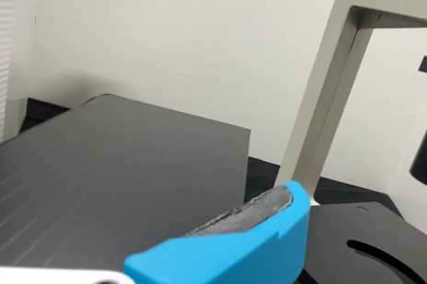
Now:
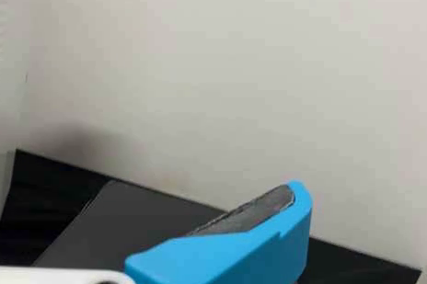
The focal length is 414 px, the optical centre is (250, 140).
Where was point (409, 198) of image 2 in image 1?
[374, 131]
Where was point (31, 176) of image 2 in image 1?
[41, 118]
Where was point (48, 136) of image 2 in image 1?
[55, 84]
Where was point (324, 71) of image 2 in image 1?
[293, 16]
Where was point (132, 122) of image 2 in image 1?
[127, 69]
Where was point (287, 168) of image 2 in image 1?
[265, 107]
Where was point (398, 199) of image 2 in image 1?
[364, 132]
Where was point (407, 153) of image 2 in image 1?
[370, 89]
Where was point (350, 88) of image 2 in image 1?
[317, 31]
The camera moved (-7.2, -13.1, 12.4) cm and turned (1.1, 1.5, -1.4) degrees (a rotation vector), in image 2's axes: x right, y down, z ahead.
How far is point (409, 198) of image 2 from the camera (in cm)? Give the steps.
In image 1: (374, 131)
Lens distortion: small
With the camera's turn undone = (374, 131) rotated by (-1.1, -1.5, 1.4) degrees = (362, 142)
Parallax in y = 142 - 198 = -56 px
Pixels from centre = 142 - 140 = 2 px
Depth = (focal length * move down - pixels from centre * move ahead) / parallax = (414 * (-13.1) - 2 * 12.4) / (-56) = (-5423.4 - 24.8) / (-56) = -5448.2 / (-56) = 97.3 cm
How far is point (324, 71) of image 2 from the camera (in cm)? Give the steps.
In image 1: (293, 16)
Lens distortion: small
With the camera's turn undone = (293, 16) rotated by (-1.1, -1.5, 1.4) degrees = (285, 26)
Parallax in y = 26 - 71 = -45 px
Pixels from centre = 26 - 140 = -114 px
Depth = (focal length * move down - pixels from centre * move ahead) / parallax = (414 * (-13.1) - (-114) * 12.4) / (-45) = (-5423.4 - (-1413.6)) / (-45) = -4009.8 / (-45) = 89.1 cm
